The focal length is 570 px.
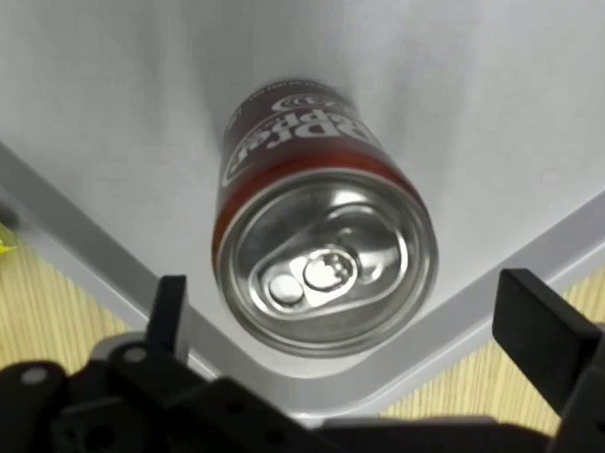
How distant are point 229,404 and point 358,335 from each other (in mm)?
67

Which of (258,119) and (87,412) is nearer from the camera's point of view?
(87,412)

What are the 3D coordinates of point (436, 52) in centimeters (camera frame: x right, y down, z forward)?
(5.0, -6.7, 22.7)

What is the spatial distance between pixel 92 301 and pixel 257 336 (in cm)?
14.1

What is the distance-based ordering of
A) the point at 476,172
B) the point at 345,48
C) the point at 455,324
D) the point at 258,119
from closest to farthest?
the point at 258,119, the point at 345,48, the point at 476,172, the point at 455,324

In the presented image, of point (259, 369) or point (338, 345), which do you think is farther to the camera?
point (259, 369)

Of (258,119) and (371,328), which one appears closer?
(371,328)

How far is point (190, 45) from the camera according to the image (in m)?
0.215

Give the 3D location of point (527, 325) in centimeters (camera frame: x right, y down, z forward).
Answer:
(5.5, 2.5, 15.0)

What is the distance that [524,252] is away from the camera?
26.7 cm

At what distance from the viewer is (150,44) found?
213 millimetres

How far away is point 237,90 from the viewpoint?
224 millimetres

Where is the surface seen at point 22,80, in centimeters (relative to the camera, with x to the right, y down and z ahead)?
(-10.9, -5.7, 21.3)

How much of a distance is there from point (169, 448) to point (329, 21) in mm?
170

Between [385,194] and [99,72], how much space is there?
13.6 cm

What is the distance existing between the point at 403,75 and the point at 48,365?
175 mm

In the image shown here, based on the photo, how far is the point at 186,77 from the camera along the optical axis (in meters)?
0.220

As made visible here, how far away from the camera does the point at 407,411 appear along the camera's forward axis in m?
0.309

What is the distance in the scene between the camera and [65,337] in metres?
0.267

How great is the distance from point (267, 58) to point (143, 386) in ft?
0.505

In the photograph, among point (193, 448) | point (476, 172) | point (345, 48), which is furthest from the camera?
point (476, 172)

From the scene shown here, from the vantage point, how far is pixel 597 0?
0.226m

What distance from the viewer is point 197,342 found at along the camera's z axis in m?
0.261
